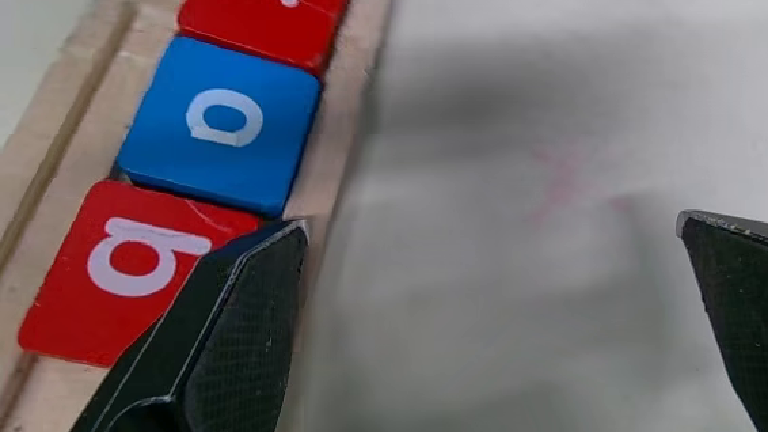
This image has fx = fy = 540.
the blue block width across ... 3.1 cm
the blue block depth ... 10.4 cm
